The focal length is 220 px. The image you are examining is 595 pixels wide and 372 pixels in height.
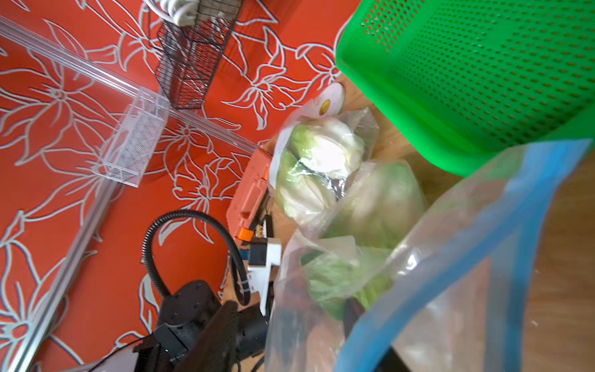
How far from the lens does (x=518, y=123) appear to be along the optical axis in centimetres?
22.2

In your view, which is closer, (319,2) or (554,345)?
(554,345)

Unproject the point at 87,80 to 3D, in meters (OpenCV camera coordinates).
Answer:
(-0.689, -0.321, 0.714)

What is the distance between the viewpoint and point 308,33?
527mm

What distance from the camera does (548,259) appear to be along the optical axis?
182 millimetres

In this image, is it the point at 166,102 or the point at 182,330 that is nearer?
the point at 182,330

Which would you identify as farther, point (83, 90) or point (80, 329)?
point (83, 90)

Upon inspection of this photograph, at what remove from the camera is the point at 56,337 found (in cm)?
55.2

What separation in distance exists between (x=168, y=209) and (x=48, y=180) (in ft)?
1.013

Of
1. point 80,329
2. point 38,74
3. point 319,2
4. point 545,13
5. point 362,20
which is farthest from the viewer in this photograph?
point 38,74

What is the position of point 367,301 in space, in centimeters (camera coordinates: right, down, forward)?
(4.4, 6.9, 14.5)

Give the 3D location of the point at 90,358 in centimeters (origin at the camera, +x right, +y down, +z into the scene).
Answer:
(-54.0, 41.9, 57.6)

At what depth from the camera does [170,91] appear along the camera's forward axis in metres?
0.727

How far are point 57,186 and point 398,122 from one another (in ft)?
2.871

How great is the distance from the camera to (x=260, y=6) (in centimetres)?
49.3

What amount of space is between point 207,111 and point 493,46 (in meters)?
0.815

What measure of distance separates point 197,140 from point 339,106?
608mm

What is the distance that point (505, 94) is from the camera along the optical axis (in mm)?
239

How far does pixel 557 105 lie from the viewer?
0.203 m

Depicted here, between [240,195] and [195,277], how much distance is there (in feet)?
0.992

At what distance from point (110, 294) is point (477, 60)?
3.063 feet

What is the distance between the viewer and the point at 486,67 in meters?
0.265

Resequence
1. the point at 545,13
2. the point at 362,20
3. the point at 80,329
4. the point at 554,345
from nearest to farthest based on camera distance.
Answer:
the point at 554,345
the point at 545,13
the point at 362,20
the point at 80,329
